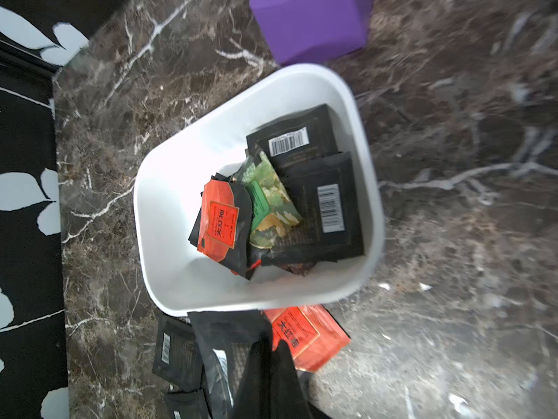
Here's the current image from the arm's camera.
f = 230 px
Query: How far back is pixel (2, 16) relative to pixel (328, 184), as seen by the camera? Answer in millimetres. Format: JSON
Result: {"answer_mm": 207}
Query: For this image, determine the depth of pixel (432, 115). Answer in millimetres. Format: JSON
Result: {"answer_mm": 196}
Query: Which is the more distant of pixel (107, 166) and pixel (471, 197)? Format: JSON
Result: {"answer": "pixel (107, 166)"}
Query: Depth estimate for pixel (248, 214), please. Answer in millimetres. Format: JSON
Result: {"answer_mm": 211}
